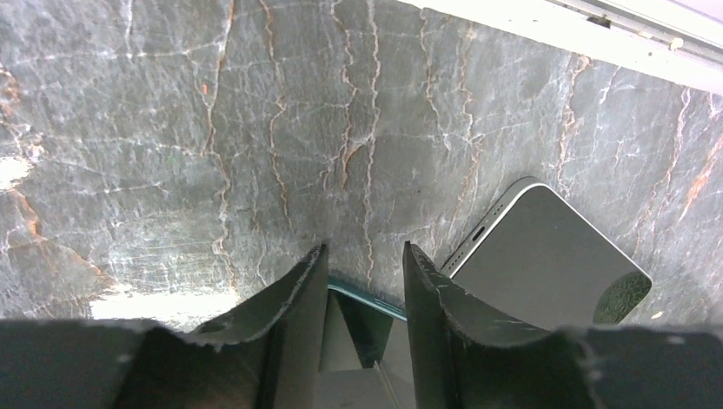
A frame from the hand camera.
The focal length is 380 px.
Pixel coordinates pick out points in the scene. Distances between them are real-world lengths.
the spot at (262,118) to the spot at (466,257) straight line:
10.8 cm
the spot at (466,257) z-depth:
17.2 cm
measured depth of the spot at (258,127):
12.1 cm
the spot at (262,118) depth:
12.0 cm
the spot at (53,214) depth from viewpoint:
11.5 cm
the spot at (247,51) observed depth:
11.0 cm
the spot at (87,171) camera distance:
11.2 cm
